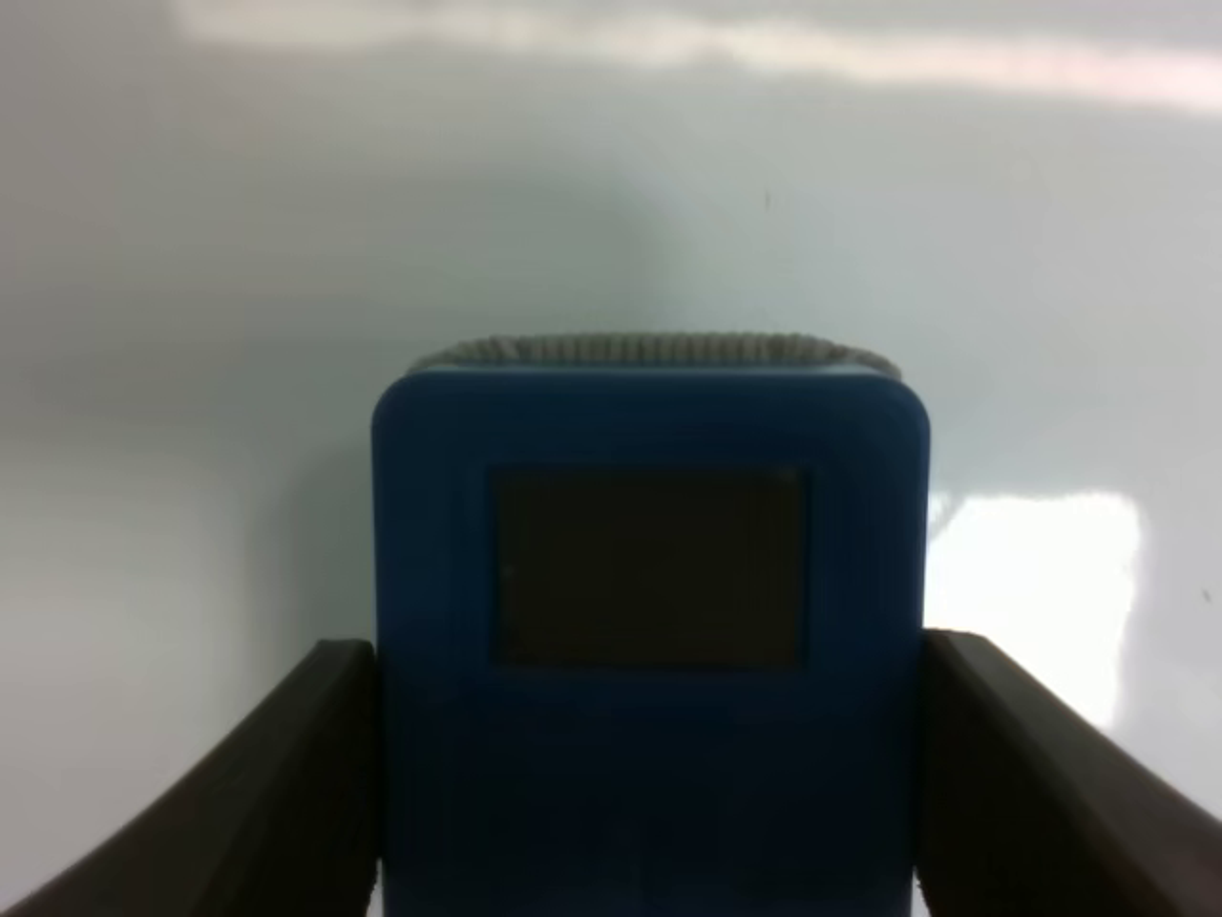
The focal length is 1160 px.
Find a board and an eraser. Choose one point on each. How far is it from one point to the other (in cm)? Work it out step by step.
Board: at (575, 190), depth ~ 17.6 cm
Eraser: at (650, 572), depth ~ 11.9 cm
Gap in the image plane ~ 5.3 cm
Depth gap = 17.6 - 11.9 = 5.7 cm
Distance = sqrt(gap in the image plane**2 + depth gap**2) = sqrt(5.3**2 + 5.7**2) = 7.8 cm
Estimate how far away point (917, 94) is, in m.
0.176
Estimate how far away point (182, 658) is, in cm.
18.3
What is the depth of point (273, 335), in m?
0.176
